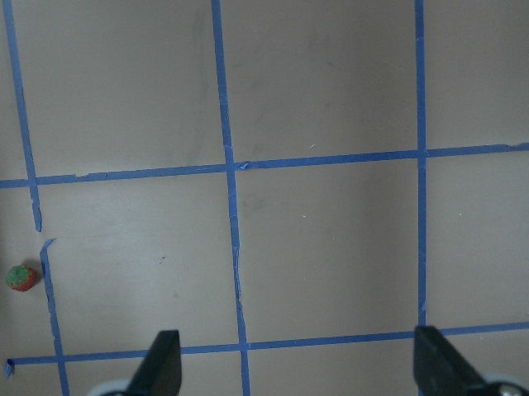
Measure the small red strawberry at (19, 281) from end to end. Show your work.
Actual size ~ 3.0 cm
Opposite edges: (17, 290), (25, 266)
Size in pixels = sqrt((25 - 17)**2 + (290 - 266)**2) = 25 px
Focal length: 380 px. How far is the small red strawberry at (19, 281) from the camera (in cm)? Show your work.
Depth = focal length * actual size / size in pixels = 380 * 3.0 / 25 = 45.6 cm
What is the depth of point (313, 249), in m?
0.487
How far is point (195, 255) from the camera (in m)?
0.487
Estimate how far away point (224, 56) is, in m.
0.451
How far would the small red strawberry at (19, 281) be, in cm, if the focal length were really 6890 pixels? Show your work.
Depth = focal length * actual size / size in pixels = 6890 * 3.0 / 25 = 826.8 cm
